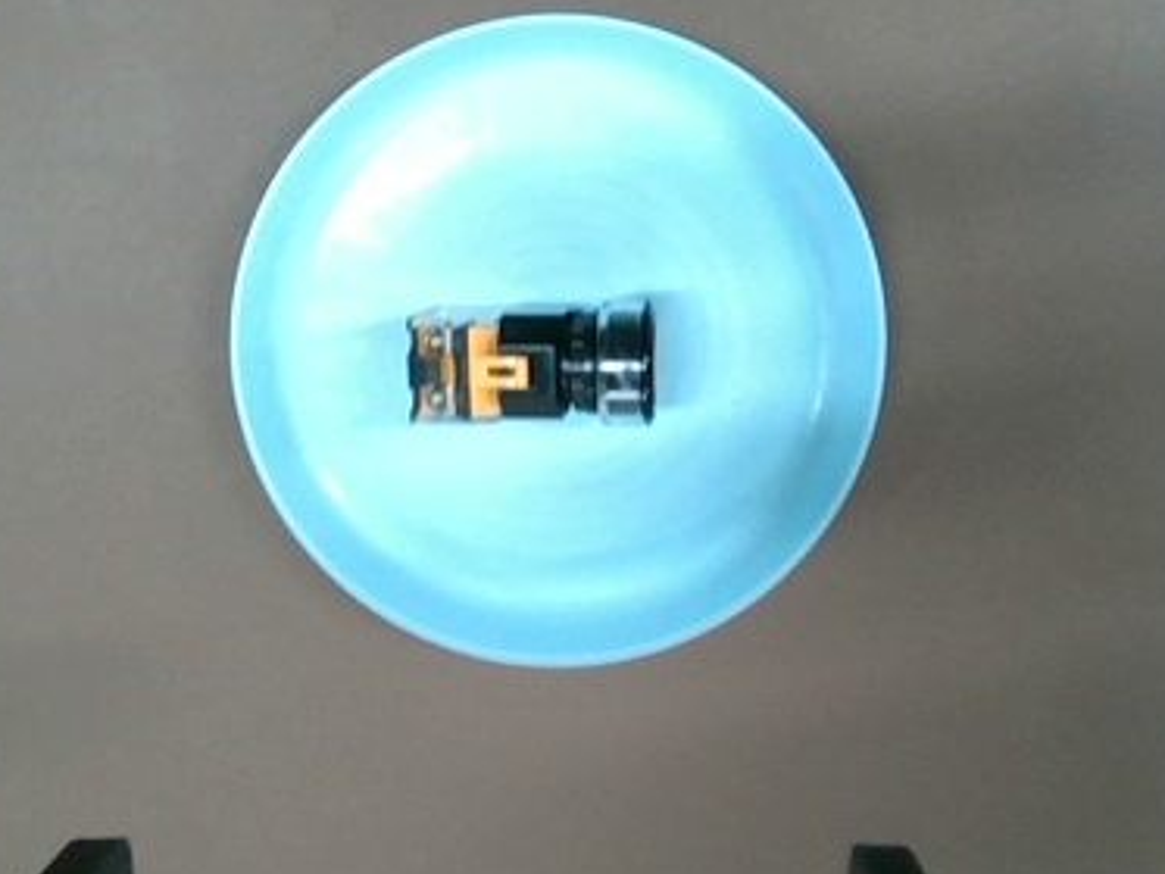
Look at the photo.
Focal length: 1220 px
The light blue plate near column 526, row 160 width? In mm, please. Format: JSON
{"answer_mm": 186}

